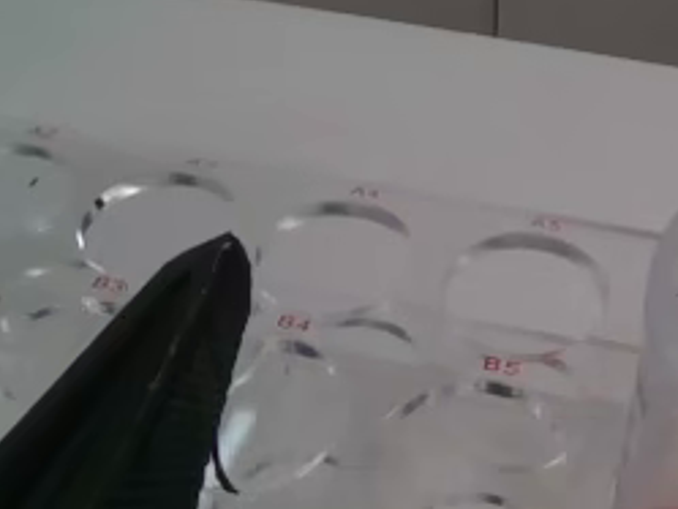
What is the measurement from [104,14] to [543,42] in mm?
879

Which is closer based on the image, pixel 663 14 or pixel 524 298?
pixel 524 298

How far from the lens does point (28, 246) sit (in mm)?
179

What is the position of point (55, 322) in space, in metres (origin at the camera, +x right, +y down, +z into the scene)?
(-0.049, 0.012, 0.167)

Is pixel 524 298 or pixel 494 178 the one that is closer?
pixel 524 298

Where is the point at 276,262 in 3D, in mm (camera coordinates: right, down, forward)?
(-11, 2, 172)

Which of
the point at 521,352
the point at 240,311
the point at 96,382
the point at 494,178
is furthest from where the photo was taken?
the point at 494,178

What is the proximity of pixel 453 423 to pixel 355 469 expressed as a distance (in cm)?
1.8

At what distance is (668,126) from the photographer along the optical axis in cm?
29.4

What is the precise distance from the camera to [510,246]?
17.0 centimetres

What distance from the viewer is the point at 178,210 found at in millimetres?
185

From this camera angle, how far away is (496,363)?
5.95 inches

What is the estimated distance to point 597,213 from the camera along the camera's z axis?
26.7 centimetres

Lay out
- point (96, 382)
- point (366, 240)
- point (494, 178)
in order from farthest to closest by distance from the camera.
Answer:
point (494, 178) > point (366, 240) > point (96, 382)

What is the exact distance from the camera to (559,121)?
0.302 metres

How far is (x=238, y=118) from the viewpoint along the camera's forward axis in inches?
12.62

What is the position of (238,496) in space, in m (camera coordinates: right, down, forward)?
(-0.017, 0.042, 0.154)

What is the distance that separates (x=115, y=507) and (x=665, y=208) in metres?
0.222

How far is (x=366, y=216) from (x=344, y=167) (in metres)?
0.120

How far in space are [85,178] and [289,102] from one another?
14.2 centimetres

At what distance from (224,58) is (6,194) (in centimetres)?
17.3

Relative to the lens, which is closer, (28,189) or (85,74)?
(28,189)

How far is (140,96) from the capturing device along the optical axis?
1.100ft
